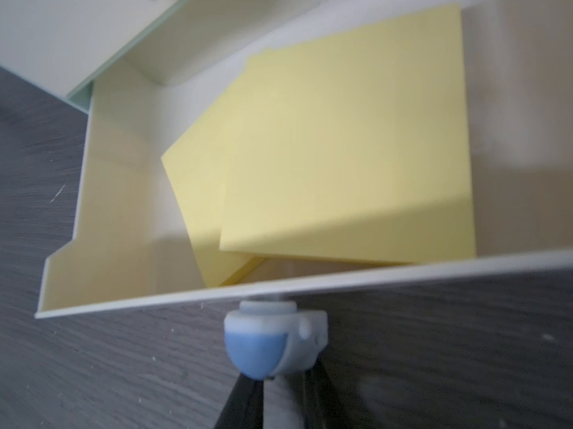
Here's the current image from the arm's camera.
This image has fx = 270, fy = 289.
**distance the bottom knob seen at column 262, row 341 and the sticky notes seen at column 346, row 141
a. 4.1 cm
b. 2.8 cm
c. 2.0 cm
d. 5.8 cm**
d

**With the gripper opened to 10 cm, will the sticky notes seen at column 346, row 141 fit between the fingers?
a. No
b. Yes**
b

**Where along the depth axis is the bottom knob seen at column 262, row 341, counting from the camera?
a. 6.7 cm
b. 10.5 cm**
a

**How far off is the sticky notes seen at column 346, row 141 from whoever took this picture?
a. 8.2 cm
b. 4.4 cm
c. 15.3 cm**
a

